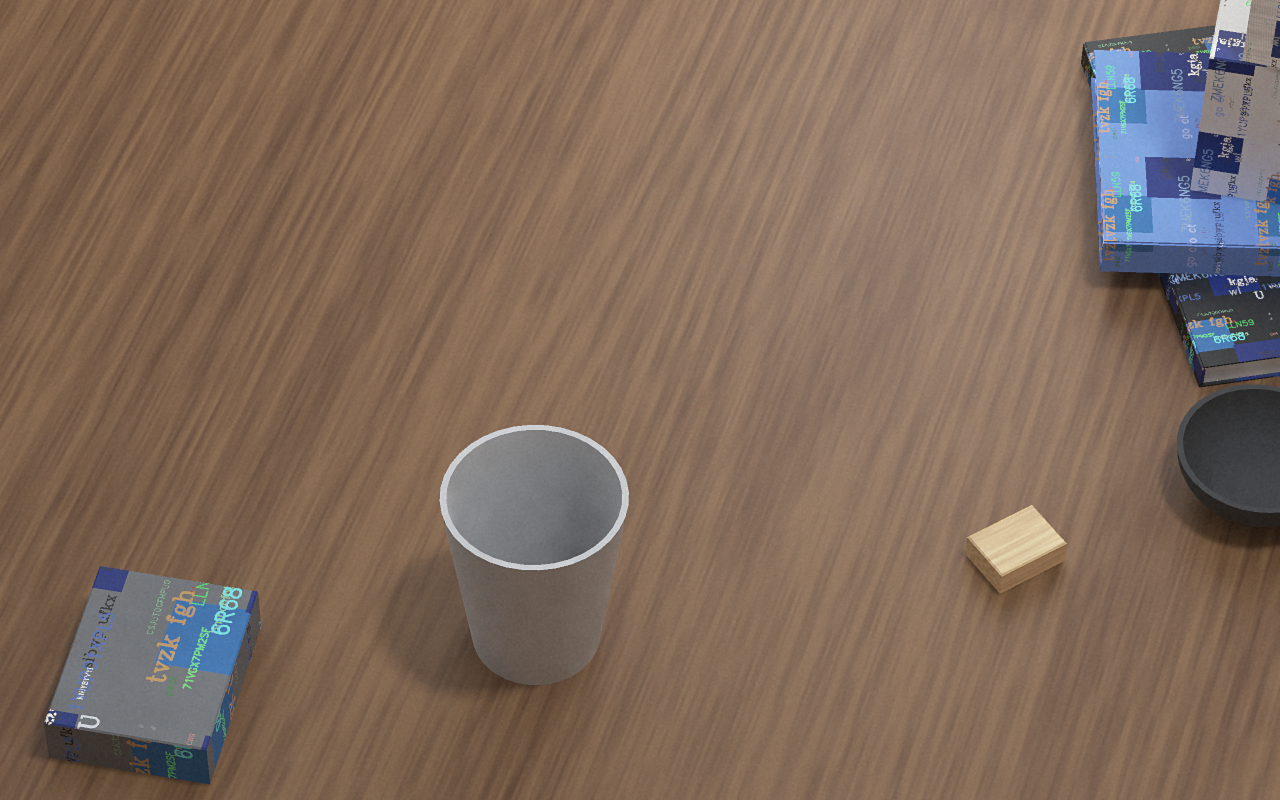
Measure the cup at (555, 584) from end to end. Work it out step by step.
Actual size ≈ 12.2 cm
Edge pixels: (517, 426), (576, 672)
Size in pixels = √((576 - 517)² + (672 - 426)²) = 253 px
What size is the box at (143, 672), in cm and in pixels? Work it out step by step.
Actual size ≈ 8.1 cm
Edge pixels: (66, 660), (240, 689)
Size in pixels = √((240 - 66)² + (689 - 660)²) = 176 px
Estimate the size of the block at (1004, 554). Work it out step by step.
Actual size ≈ 4.1 cm
Edge pixels: (978, 568), (1053, 530)
Size in pixels = √((1053 - 978)² + (568 - 530)²) = 84 px
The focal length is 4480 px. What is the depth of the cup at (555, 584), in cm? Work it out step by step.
Distance from the camera = focal length × actual size / size in pixels = 4480 × 12.2 / 253 = 216.0 cm
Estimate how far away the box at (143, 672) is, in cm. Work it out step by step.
Distance from the camera = focal length × actual size / size in pixels = 4480 × 8.1 / 176 = 206.2 cm
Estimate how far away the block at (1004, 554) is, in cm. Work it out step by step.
Distance from the camera = focal length × actual size / size in pixels = 4480 × 4.1 / 84 = 218.7 cm
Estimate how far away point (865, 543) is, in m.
2.165
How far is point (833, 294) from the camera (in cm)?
227.1
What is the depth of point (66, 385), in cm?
222.7
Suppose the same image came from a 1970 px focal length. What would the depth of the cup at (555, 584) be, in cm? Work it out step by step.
Distance from the camera = focal length × actual size / size in pixels = 1970 × 12.2 / 253 = 95.0 cm
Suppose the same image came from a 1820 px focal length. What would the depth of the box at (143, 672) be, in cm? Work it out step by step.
Distance from the camera = focal length × actual size / size in pixels = 1820 × 8.1 / 176 = 83.8 cm
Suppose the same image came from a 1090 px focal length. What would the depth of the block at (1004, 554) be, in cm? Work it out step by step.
Distance from the camera = focal length × actual size / size in pixels = 1090 × 4.1 / 84 = 53.2 cm
